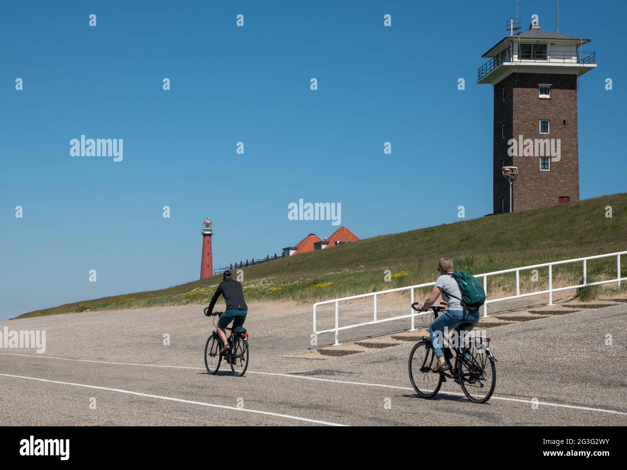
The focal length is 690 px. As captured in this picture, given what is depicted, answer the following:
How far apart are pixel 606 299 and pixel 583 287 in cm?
70

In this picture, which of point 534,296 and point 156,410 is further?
point 534,296

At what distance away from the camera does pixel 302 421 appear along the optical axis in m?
8.20

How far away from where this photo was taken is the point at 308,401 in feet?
32.8

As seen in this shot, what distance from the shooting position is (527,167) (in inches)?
2402

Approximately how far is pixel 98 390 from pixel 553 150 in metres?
56.8

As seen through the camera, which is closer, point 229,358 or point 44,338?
point 229,358

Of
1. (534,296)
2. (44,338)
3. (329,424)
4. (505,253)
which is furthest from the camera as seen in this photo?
(505,253)

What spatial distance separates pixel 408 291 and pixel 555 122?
132ft

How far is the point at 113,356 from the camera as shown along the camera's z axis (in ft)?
68.8

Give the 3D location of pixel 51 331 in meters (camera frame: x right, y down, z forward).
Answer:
(-12.13, 4.46, 32.05)

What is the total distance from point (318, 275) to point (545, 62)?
31.7m

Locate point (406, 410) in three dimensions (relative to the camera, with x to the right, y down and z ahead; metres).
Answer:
(1.23, 2.34, 9.22)

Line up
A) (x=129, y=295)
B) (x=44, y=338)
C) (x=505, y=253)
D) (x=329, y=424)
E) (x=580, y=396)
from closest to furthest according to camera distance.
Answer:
(x=329, y=424)
(x=580, y=396)
(x=44, y=338)
(x=505, y=253)
(x=129, y=295)

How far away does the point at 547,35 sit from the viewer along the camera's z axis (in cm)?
6325

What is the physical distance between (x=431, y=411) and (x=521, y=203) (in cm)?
5476

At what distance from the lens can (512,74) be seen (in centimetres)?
6235

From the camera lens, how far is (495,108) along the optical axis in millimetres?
65789

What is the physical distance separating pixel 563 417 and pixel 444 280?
8.09 feet

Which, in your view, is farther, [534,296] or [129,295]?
[129,295]

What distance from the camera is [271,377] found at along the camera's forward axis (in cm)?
1356

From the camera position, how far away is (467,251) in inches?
1787

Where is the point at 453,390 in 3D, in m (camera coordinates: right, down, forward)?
(2.28, 2.53, 11.28)
